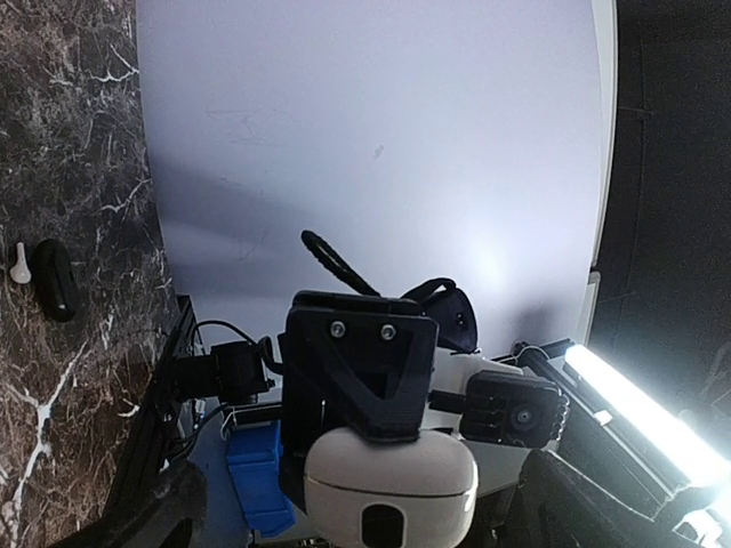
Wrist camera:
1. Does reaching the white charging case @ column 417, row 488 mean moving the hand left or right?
Right
